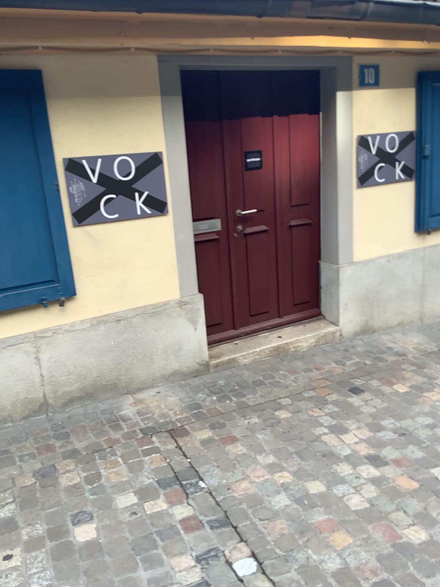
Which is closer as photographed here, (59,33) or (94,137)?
(59,33)

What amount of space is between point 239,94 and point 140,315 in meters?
1.69

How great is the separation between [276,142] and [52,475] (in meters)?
2.68

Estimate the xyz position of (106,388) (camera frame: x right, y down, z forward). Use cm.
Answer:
(-73, 60, 329)

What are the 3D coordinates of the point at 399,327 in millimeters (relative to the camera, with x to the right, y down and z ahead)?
(1559, 294, 4467)

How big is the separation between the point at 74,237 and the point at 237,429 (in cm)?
145

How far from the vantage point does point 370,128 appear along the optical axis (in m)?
3.94

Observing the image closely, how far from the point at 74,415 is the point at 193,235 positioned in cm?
143

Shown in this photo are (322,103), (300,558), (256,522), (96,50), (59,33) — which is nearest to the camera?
(300,558)

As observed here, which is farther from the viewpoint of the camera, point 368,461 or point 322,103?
point 322,103

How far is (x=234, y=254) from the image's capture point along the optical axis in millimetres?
3845

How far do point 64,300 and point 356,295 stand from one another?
2.35 meters

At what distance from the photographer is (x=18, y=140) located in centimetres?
271

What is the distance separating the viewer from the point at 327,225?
397cm

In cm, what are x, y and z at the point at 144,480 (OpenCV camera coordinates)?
(-36, 89, 246)

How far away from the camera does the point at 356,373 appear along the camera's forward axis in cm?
358

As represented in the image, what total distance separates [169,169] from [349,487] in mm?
2074

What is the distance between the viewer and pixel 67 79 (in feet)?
9.18

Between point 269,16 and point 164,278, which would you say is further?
point 164,278

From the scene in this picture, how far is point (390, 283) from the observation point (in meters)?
4.38

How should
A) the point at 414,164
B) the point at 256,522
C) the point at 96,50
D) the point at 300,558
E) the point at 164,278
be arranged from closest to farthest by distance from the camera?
the point at 300,558 → the point at 256,522 → the point at 96,50 → the point at 164,278 → the point at 414,164

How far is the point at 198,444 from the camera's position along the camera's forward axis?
9.06 feet

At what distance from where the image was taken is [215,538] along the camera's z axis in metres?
2.09
